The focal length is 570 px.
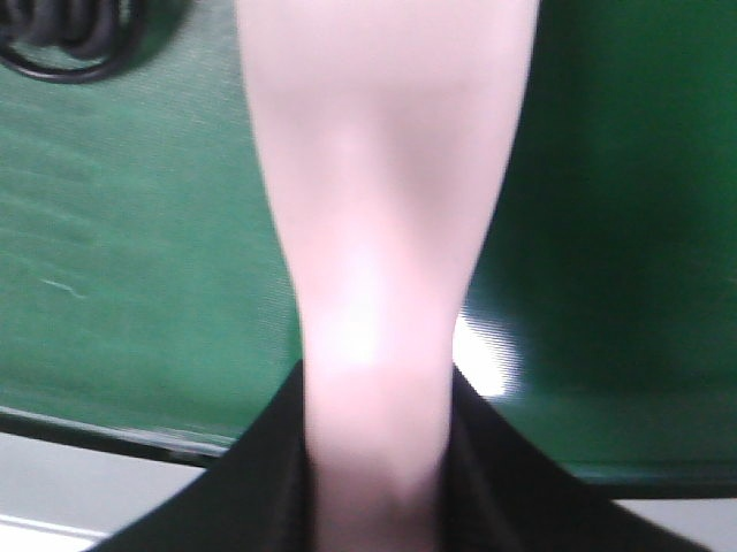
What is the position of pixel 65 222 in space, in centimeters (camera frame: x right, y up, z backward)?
(-9.0, 1.0, -16.9)

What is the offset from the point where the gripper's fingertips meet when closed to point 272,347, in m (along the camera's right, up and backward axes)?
(-0.032, 0.000, -0.064)

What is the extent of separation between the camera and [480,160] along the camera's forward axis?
0.094m

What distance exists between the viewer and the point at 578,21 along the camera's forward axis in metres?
0.140

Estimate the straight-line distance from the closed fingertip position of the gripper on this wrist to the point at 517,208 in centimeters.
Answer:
7.4

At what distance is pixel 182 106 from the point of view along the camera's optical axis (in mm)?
155

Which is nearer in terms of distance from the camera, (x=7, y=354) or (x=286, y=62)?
(x=286, y=62)

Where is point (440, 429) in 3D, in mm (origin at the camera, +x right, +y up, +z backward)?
(12, -30, -97)

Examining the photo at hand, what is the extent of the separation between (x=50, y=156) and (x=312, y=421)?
4.63 inches

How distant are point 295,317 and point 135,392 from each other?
0.067 meters

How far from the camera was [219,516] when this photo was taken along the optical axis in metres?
0.069

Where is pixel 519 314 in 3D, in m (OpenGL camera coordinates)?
(0.047, -0.018, -0.180)

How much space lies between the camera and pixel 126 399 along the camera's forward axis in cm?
19.8

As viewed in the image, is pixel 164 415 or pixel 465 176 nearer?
pixel 465 176

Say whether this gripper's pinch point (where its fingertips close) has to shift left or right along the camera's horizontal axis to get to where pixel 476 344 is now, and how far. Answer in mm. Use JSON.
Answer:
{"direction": "right", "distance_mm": 34}

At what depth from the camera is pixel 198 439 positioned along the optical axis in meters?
0.203

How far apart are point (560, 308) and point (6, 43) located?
16.9 centimetres

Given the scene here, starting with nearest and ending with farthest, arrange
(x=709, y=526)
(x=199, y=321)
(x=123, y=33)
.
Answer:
(x=123, y=33) → (x=199, y=321) → (x=709, y=526)

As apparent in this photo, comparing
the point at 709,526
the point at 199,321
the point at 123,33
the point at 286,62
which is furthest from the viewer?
the point at 709,526

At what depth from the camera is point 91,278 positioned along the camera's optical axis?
177 millimetres

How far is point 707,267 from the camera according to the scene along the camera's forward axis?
0.554 feet

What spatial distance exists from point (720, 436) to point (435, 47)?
18.2 centimetres

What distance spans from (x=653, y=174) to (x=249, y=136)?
0.364 feet

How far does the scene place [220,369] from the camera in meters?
0.189

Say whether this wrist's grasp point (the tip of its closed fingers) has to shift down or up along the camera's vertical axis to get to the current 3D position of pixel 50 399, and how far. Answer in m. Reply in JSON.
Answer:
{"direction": "down", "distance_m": 0.020}

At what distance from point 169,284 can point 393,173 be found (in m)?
0.113
